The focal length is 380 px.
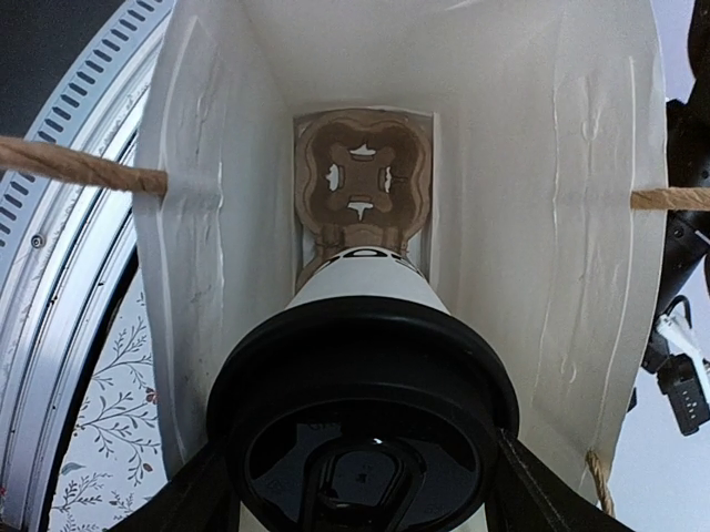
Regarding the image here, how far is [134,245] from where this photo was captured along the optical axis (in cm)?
26.0

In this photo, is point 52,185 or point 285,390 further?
point 52,185

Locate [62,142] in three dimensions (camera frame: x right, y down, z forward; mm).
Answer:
(-223, -92, 216)

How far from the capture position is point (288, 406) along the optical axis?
7.3 centimetres

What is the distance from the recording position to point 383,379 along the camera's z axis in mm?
74

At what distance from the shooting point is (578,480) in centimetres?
13.4

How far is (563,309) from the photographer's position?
16.2 cm

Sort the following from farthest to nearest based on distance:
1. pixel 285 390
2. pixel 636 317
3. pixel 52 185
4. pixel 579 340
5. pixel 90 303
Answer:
pixel 90 303 > pixel 52 185 > pixel 579 340 > pixel 636 317 > pixel 285 390

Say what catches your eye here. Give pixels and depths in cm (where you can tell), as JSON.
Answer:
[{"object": "brown cardboard cup carrier", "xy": [361, 178]}, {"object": "takeout coffee", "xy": [361, 378], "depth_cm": 7.4}]

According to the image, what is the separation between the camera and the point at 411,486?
0.264 feet

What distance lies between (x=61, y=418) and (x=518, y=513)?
0.343 m

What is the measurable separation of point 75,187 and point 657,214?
1.143 ft

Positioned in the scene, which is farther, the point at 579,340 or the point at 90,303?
the point at 90,303

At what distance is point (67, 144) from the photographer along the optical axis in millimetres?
219

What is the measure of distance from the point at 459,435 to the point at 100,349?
29.2 cm

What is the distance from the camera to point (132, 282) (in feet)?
0.860

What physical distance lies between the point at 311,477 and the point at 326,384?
0.028 meters

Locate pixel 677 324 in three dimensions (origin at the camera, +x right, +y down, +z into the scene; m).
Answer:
(0.178, 0.034, 0.156)
